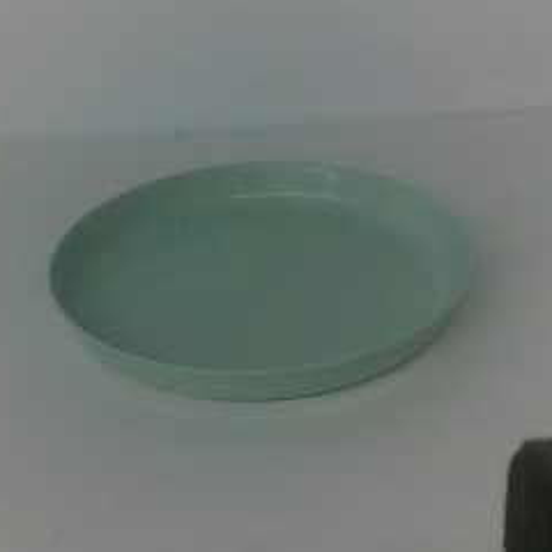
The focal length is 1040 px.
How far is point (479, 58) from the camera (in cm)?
62.5
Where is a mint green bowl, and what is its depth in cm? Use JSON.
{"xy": [256, 281], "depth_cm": 48.2}
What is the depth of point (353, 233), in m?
0.516
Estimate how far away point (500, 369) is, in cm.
41.2
